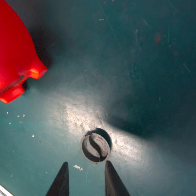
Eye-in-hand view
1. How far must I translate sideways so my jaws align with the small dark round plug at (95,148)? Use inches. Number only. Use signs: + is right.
0.5
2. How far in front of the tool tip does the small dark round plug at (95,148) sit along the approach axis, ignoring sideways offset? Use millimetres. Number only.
45
